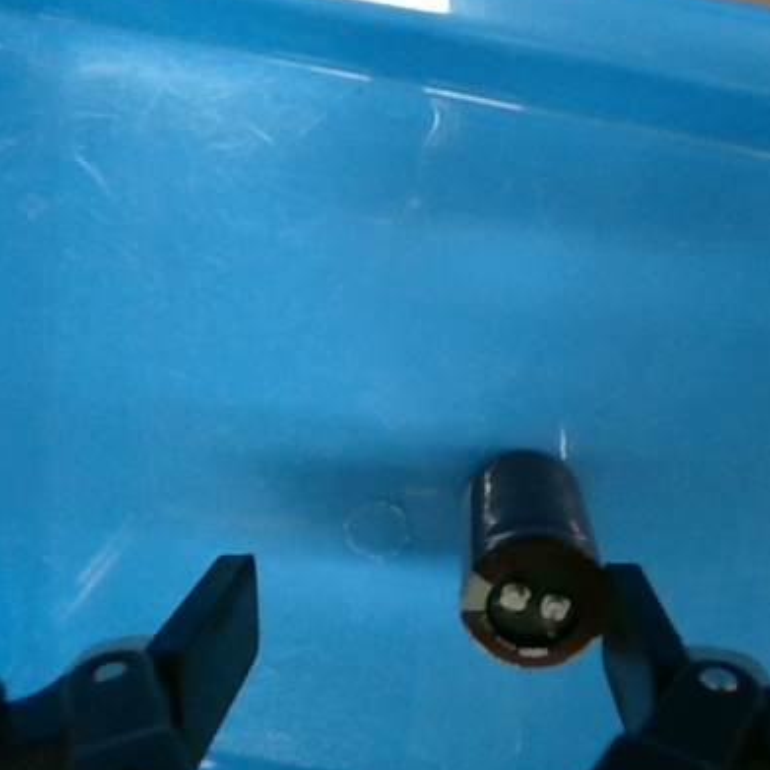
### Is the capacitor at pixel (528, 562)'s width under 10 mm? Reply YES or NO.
NO

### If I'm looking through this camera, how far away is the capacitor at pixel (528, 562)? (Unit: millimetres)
147 mm, roughly.

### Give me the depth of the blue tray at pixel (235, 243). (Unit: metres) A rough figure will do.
0.17 m or so.

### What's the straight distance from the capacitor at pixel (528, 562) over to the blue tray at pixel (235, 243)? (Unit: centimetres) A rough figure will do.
Around 9 cm, point to point.

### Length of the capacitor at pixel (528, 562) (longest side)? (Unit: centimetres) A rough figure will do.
That's around 5 cm.

